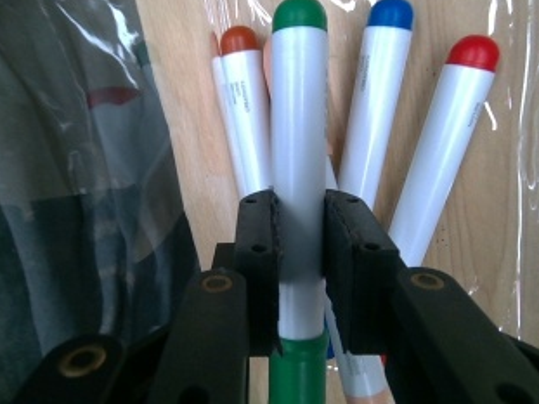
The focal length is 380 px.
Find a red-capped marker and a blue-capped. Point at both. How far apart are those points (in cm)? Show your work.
Red-capped marker: pixel (446, 136), depth ≈ 11.8 cm
Blue-capped: pixel (378, 92), depth ≈ 12.4 cm
Difference across the image ≈ 2.5 cm
Depth difference = 12.4 - 11.8 = 0.6 cm
Total distance = √(difference across the image² + depth difference²) = √(2.5² + 0.6²) = 2.6 cm
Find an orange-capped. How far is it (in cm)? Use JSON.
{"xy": [246, 101], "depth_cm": 13.4}
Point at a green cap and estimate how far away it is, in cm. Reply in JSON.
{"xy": [298, 14], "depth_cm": 9.1}
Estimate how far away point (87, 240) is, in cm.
19.6
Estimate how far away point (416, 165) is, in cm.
12.5
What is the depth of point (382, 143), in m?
0.129
